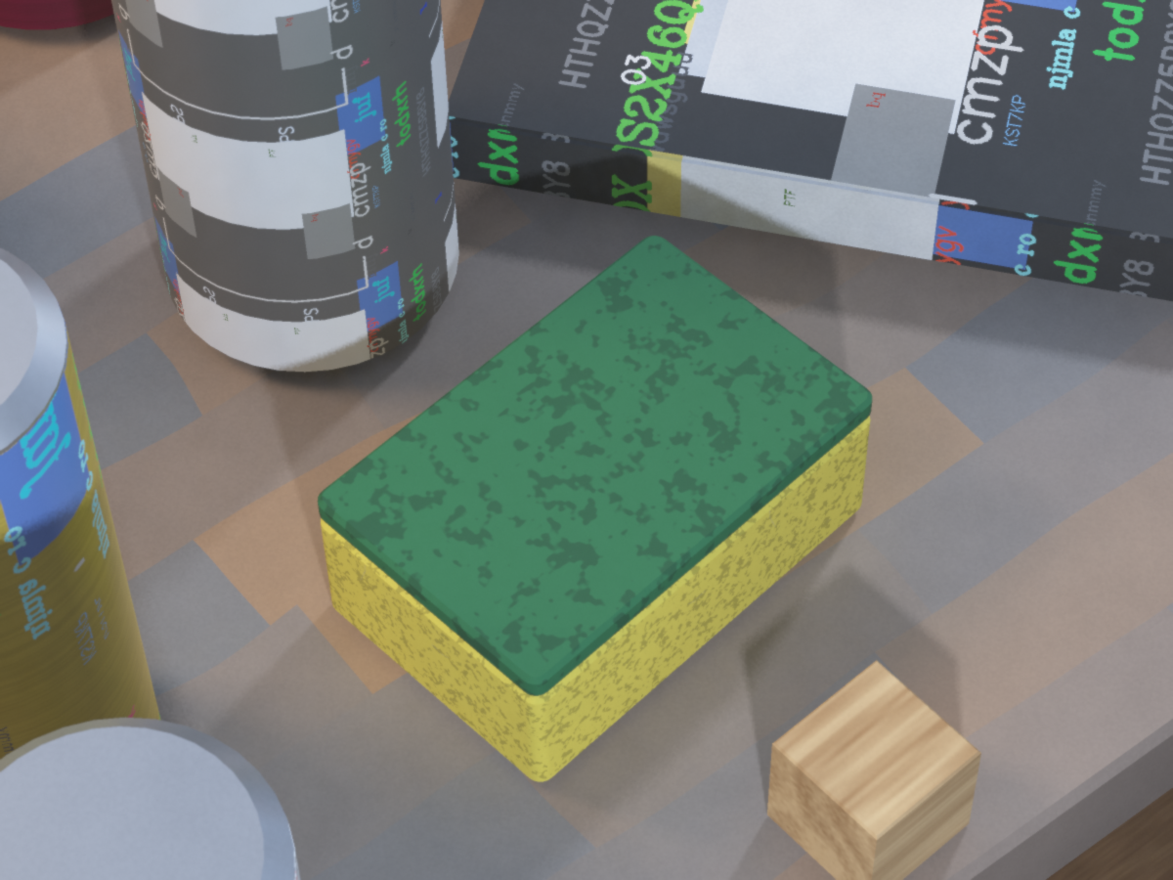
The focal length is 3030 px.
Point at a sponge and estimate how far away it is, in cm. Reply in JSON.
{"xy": [595, 504], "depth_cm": 58.5}
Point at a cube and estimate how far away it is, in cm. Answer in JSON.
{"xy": [872, 780], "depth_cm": 56.0}
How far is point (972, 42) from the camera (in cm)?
68.3
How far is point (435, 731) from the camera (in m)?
0.60
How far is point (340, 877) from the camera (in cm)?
58.0
